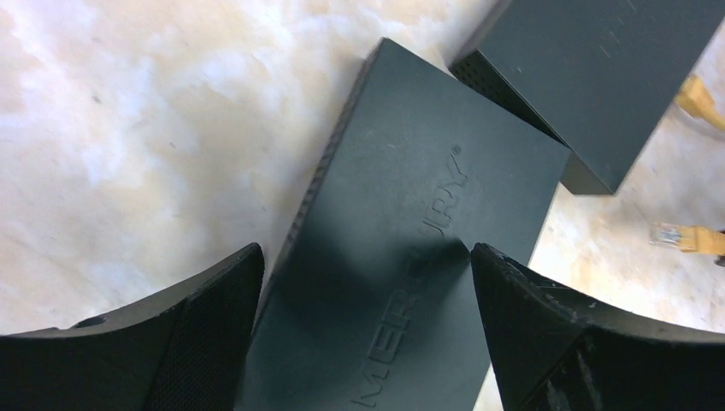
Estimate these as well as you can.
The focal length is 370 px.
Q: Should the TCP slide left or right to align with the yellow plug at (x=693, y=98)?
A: Right.
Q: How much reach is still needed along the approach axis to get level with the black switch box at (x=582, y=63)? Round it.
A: 0.08 meters.
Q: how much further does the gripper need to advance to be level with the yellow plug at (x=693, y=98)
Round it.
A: 0.09 meters.
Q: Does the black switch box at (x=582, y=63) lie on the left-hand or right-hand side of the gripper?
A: Right.
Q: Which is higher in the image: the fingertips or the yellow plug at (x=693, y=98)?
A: The yellow plug at (x=693, y=98).
